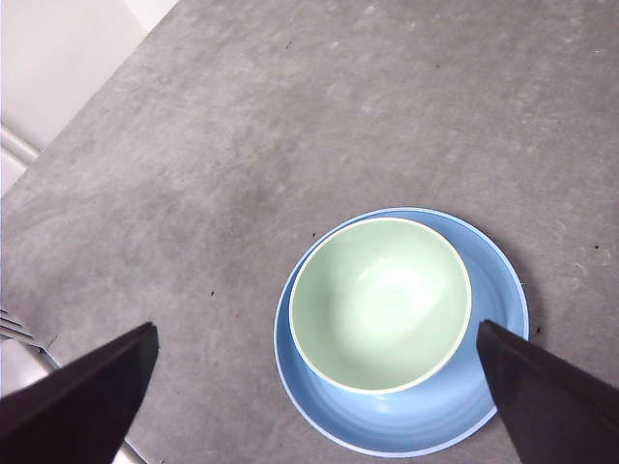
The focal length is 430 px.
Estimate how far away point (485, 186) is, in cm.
39.7
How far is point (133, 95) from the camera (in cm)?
70.8
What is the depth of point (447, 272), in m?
0.34
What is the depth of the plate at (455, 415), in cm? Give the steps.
Actual size ≈ 19.7 cm
Edges: (346, 446), (448, 216)
Apparent size = √((448 − 346)² + (446 − 216)²) = 252 px
Depth = focal length × actual size / apparent size = 430 × 19.7 / 252 = 33.6 cm
